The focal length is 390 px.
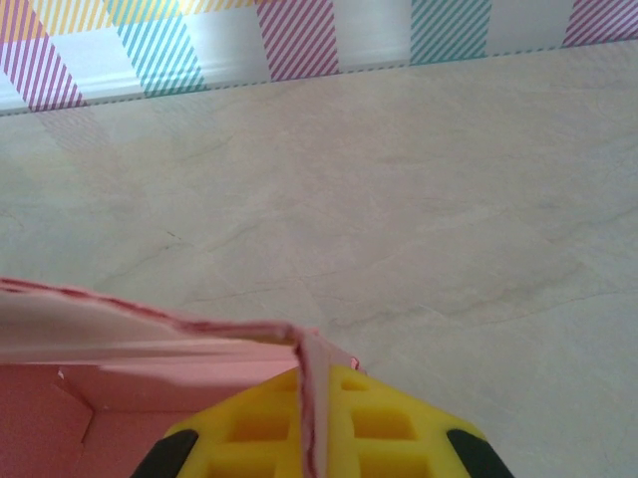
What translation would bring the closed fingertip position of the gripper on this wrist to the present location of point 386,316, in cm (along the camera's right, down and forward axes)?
(4.0, 0.9, 13.4)

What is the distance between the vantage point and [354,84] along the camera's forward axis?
0.441 metres

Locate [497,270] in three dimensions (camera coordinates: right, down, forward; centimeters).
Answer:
(11.2, 1.8, 23.8)

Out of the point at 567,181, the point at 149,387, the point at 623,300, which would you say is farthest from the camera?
the point at 567,181

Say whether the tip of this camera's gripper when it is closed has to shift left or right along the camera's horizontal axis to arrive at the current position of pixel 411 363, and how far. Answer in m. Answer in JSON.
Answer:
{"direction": "right", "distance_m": 0.049}

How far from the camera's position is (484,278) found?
23.5cm

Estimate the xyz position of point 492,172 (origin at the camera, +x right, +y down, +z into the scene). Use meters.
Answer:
(0.138, -0.052, 0.302)

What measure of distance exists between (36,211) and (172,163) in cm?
12.8

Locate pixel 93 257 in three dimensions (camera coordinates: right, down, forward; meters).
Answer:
(-0.170, 0.013, 0.299)

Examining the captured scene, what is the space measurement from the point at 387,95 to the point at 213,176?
7.99 inches

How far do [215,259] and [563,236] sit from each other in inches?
9.14

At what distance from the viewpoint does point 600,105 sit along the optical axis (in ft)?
1.135

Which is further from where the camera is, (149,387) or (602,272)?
(602,272)

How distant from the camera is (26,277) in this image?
29.4 cm

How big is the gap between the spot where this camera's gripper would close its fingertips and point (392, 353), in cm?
12.7

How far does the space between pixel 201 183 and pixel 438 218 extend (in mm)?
203

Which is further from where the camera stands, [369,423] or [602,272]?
[602,272]

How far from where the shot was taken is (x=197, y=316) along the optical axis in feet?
0.802

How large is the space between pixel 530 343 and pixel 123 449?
0.215 meters

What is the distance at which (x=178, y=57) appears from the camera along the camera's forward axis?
0.488 metres

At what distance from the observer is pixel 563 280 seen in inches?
8.91

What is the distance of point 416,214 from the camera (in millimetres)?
282

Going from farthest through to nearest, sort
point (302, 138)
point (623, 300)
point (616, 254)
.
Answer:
point (302, 138), point (616, 254), point (623, 300)

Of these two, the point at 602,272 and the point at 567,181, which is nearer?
the point at 602,272

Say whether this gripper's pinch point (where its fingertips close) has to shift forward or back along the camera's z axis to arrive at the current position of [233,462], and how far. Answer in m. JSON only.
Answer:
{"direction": "back", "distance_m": 0.034}

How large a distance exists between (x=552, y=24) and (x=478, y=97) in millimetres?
165

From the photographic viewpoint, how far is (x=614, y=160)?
29.3cm
